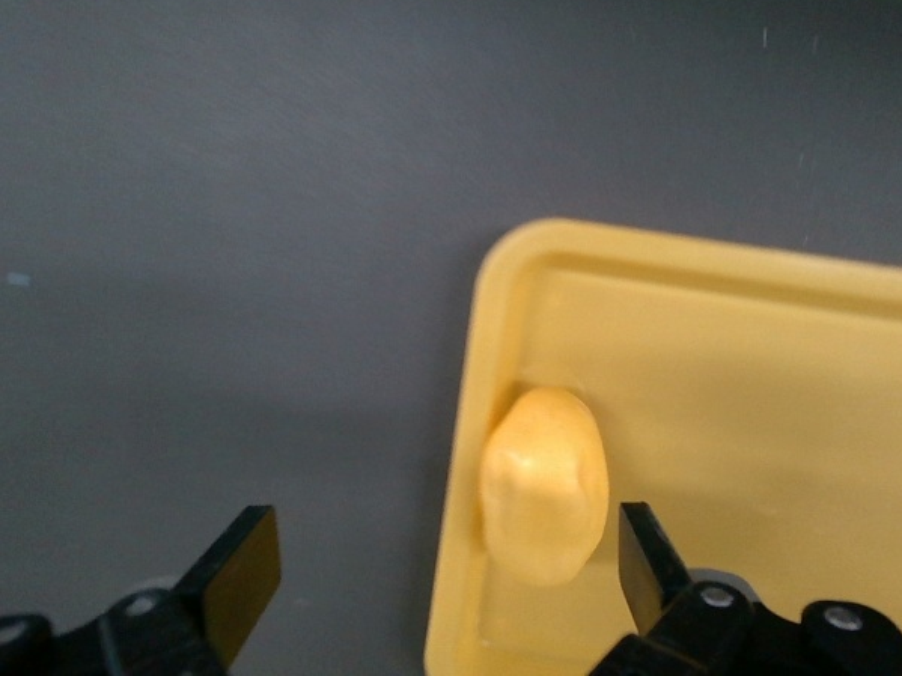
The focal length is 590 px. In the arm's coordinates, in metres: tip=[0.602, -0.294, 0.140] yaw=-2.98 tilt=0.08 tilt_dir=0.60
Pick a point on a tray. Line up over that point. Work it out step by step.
Tray: pixel (774, 393)
Spot straight below the gripper: (482, 418)
Error right in the image ≈ 0.150 m
Error up in the image ≈ 0.004 m
Image right, in the arm's axes = (cos(yaw), sin(yaw)) = (cos(-2.98), sin(-2.98)) = (-0.987, -0.161)
Image up, in the arm's axes = (-sin(yaw), cos(yaw)) = (0.161, -0.987)
Move = error right × image right + error up × image up = 0.150 × (-0.987, -0.161) + 0.004 × (0.161, -0.987) = (-0.147, -0.028) m
Target = tip + move = (0.602, -0.294) + (-0.147, -0.028) = (0.455, -0.322) m
Length of the move = √((-0.147)² + (-0.028)²) = 0.150 m
Already lined up (within 0.02 m)? 0.150 ≥ 0.02, so no
